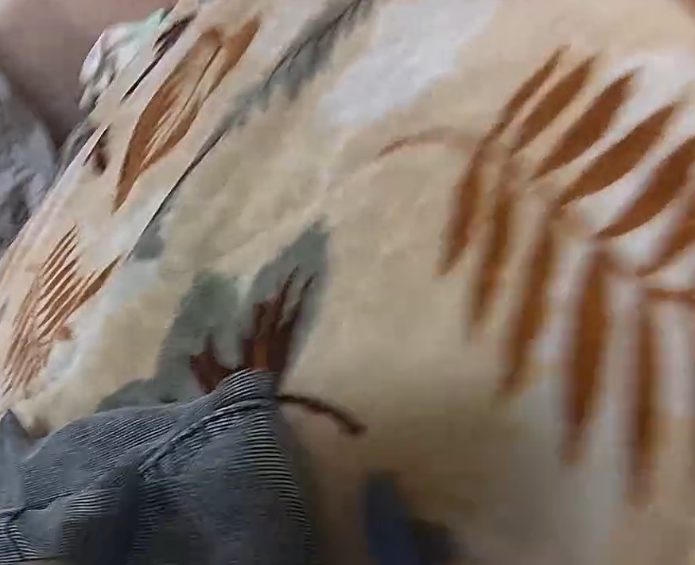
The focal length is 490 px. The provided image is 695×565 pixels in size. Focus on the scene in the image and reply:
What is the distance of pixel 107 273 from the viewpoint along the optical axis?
0.28 metres

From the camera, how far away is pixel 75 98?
54.6cm

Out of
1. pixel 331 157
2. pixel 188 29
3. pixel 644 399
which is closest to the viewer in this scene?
pixel 644 399

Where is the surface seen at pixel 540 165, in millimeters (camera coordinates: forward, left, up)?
(149, -64, 39)

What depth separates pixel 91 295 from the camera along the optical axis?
27.5 cm

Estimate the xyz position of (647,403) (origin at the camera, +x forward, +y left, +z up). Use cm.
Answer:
(10.1, -7.5, -2.5)

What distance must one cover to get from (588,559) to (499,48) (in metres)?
0.19

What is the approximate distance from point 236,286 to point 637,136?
165 millimetres

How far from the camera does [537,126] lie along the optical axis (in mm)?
157

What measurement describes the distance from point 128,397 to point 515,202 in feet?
0.58

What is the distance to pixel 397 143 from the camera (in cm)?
19.1

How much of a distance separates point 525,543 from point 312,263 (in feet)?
0.40

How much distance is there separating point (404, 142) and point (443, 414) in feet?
0.36

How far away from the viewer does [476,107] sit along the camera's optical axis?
176 millimetres

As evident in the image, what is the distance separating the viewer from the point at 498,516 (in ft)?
0.35

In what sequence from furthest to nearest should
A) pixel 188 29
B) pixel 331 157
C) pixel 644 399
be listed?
pixel 188 29 > pixel 331 157 > pixel 644 399

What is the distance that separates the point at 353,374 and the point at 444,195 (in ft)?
0.22

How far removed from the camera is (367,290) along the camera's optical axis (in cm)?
16.4

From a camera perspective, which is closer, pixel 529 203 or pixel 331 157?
pixel 529 203

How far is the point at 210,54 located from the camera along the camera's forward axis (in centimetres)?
35.3

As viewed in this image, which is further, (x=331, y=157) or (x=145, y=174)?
(x=145, y=174)

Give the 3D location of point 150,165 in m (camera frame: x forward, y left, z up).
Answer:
(0.319, 0.134, 0.085)

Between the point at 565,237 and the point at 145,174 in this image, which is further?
the point at 145,174
